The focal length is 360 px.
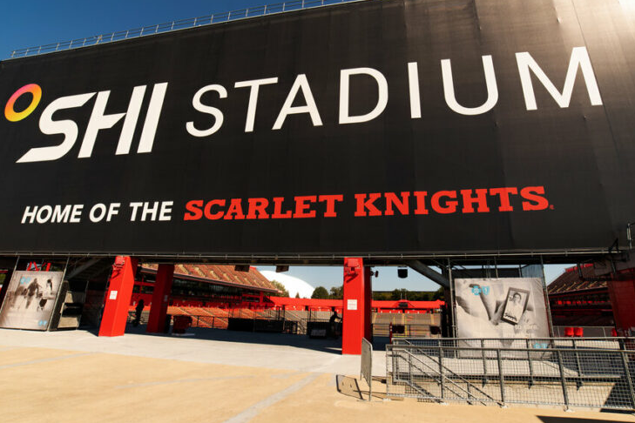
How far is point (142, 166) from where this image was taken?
22.7 m

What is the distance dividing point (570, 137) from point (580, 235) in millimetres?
4742

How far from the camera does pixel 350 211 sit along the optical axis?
18.3 m

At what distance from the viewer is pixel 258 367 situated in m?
13.7

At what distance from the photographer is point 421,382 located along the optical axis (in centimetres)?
1053

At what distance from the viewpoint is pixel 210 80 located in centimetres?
2300

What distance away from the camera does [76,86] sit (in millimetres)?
26358

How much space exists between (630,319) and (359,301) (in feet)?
38.8

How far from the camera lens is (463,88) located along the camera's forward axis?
59.3 feet

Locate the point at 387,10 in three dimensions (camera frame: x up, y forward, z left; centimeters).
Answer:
(1252, 2072, -434)

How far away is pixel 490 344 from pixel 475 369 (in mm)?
4124

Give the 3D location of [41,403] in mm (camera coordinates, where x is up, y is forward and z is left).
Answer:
(-4059, 8453, 5885)

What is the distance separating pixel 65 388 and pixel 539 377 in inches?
493

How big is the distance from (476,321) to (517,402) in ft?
21.9

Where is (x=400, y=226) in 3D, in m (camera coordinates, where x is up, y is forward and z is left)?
(-0.68, 17.40, -4.13)

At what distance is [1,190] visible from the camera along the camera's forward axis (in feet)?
84.1

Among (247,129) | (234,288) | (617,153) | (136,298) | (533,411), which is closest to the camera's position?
(533,411)

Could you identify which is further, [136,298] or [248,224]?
[136,298]

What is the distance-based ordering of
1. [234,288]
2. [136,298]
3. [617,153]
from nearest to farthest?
[617,153], [136,298], [234,288]

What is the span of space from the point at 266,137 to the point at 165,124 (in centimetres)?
738

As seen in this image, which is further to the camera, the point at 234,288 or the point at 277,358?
the point at 234,288

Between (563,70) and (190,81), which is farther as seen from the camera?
(190,81)

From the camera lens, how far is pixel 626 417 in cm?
788
